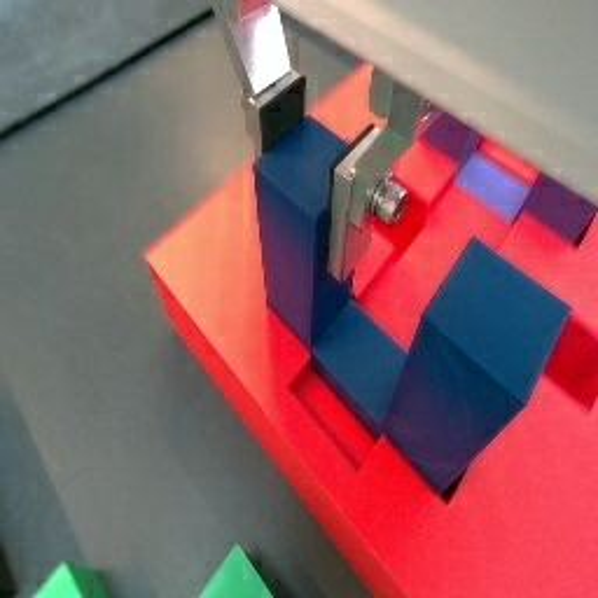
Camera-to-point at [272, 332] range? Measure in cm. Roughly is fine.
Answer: The camera is 17 cm from the point at [272, 332].
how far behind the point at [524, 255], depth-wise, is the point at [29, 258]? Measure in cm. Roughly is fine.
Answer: by 7 cm
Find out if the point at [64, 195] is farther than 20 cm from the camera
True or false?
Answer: True
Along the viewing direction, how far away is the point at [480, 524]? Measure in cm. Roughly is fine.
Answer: Close to 14 cm.
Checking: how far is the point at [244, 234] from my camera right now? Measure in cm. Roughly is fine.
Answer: That's 20 cm.
